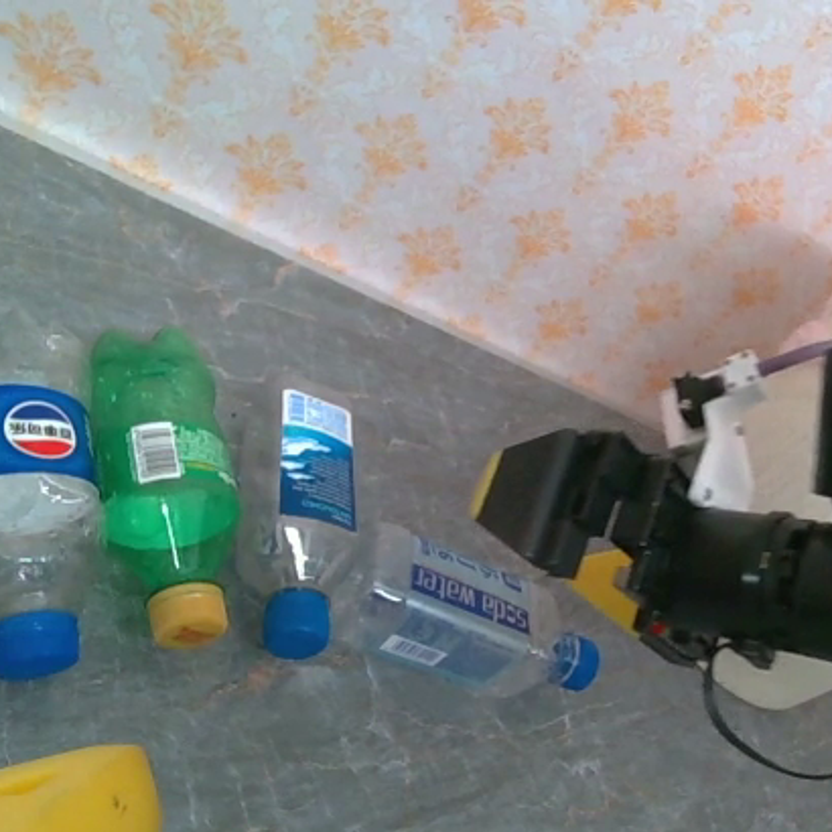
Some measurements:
If the Pocari Sweat bottle seen at x=451, y=617 is going to bump into the green bottle seen at x=167, y=486 by moving sideways, it has to move which way in the picture, right or left?
left
If someone looked at this image through the back of the sheet, on which side of the Pocari Sweat bottle seen at x=451, y=617 would they see the green bottle seen at x=167, y=486, right or left?
right
If the photo is revealed on screen with an upward wipe, which of the green bottle seen at x=167, y=486 or the Pocari Sweat bottle seen at x=451, y=617 shows up first?
the Pocari Sweat bottle
Rejecting the object shown higher in the frame, which of the Pocari Sweat bottle seen at x=451, y=617 or the green bottle seen at x=167, y=486 would be chosen?
the Pocari Sweat bottle
